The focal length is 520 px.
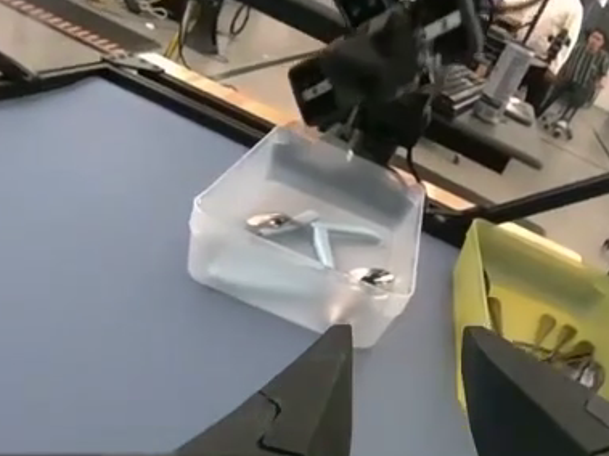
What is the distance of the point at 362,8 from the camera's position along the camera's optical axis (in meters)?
0.479

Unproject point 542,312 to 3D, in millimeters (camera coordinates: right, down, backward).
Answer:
(276, 97, -573)

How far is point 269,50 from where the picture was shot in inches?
172.37

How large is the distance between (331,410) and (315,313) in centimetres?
34.6

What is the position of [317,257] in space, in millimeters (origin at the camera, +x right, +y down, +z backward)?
(14, 30, -520)

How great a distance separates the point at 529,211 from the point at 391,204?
172 mm

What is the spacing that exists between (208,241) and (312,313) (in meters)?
0.099

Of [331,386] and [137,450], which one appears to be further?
[137,450]

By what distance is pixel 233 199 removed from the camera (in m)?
0.509

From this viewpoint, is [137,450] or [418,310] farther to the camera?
[418,310]

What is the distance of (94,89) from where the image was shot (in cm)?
68.0

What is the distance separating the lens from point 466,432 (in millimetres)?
380

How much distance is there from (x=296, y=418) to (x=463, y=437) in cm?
36.0

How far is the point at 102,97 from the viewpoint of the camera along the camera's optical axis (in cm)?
67.0

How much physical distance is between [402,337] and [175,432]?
8.58 inches

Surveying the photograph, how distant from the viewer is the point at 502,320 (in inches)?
20.85

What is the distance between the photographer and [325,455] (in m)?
0.068

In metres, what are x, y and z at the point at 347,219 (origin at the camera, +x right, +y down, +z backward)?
(0.052, -0.010, -0.612)

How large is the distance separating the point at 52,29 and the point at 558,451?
3625 mm

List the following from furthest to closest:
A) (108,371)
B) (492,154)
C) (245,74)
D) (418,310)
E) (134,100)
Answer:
1. (245,74)
2. (492,154)
3. (134,100)
4. (418,310)
5. (108,371)

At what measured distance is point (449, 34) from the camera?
1.421 feet

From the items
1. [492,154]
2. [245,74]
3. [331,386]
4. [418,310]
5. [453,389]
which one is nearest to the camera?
[331,386]

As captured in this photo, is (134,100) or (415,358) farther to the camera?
(134,100)
